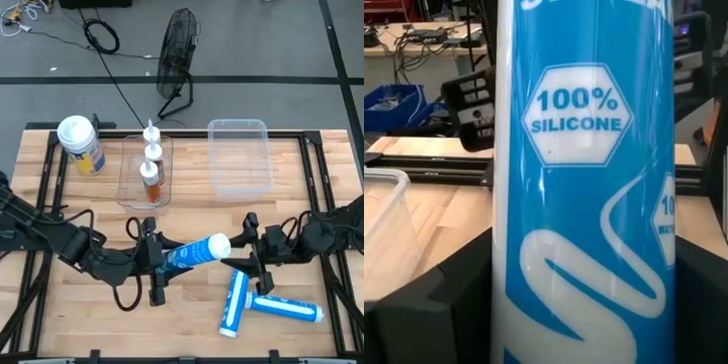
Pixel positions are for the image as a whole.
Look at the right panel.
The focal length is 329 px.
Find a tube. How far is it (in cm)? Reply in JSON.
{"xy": [585, 192], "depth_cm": 6.6}
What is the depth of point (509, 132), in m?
0.074
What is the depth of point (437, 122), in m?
2.471
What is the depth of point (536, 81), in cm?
7.0
